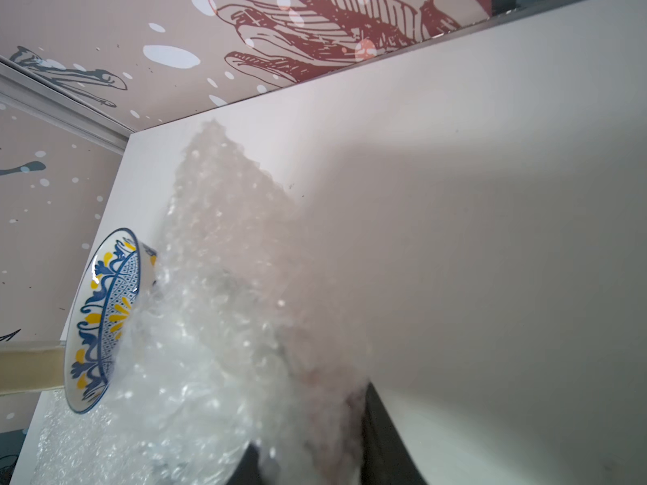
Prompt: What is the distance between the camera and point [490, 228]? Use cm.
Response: 11.9 cm

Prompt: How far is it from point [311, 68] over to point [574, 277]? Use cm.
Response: 23.1 cm

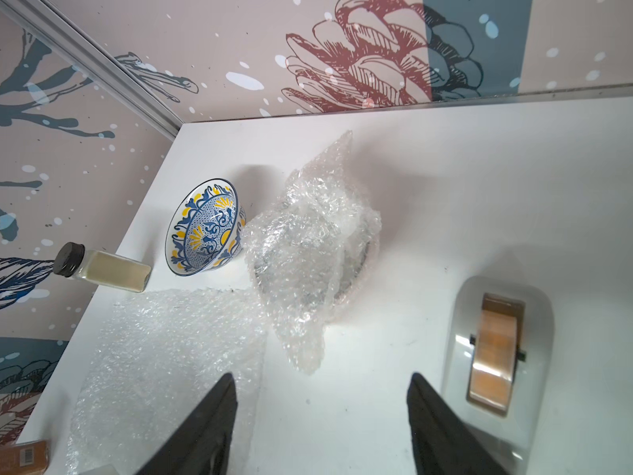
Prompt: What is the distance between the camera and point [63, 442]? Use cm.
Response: 38.6 cm

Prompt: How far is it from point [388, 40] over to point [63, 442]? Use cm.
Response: 65.1 cm

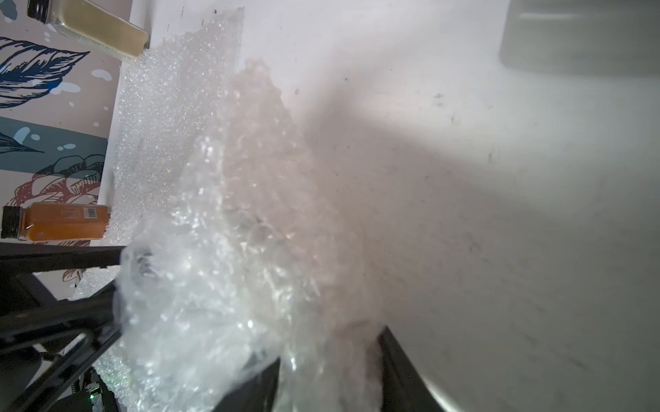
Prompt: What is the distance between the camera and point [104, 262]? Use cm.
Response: 13.3 cm

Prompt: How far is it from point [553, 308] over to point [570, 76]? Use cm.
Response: 7.1 cm

